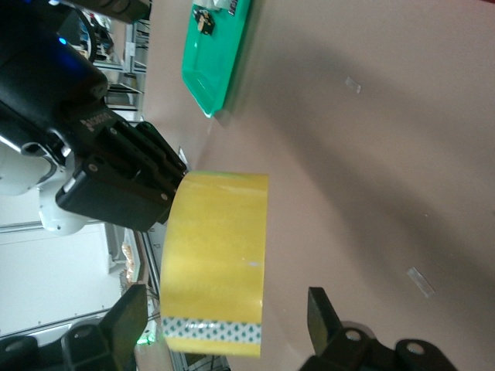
lateral delta fingertips to the tape near 216,259
Give it in mm.
5 mm left
What vertical jog, in the gripper frame, puts the fingertips in line with the tape near 216,259, in mm?
27 mm up
